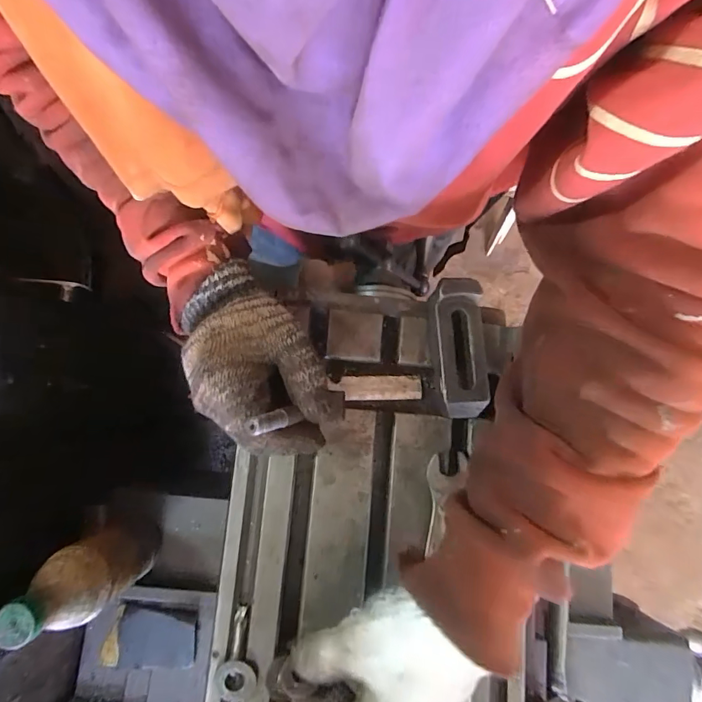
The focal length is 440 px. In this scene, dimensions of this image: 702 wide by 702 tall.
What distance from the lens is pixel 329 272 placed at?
1351mm

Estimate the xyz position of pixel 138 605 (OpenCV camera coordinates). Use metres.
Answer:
(-0.243, 0.291, 0.484)

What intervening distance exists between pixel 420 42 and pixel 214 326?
212 mm

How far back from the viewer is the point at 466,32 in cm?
14.8

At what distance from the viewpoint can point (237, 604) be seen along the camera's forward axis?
0.34 m

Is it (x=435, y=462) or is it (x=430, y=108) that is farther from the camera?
(x=435, y=462)

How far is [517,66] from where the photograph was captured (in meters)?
0.17

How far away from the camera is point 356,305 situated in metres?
0.41

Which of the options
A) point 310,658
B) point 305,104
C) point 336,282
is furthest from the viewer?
point 336,282

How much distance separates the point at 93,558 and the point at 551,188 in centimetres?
45.2

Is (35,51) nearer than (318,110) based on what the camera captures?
Yes

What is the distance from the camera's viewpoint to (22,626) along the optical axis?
0.974ft

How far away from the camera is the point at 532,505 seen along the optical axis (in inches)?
9.34

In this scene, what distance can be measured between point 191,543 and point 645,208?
54.0cm

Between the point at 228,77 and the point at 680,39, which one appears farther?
the point at 228,77

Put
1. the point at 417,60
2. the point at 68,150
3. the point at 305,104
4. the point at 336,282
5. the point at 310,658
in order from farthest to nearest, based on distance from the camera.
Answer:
1. the point at 336,282
2. the point at 68,150
3. the point at 310,658
4. the point at 305,104
5. the point at 417,60

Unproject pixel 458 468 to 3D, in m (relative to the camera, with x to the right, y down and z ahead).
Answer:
(0.090, 0.099, 0.371)

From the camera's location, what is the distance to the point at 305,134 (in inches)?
9.50

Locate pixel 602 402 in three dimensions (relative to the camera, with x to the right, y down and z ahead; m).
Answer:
(0.127, 0.026, 0.229)

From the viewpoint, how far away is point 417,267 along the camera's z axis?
0.58 m

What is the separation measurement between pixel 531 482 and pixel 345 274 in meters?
1.17

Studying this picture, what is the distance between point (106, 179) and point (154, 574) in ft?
1.42

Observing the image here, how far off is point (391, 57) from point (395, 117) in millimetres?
23
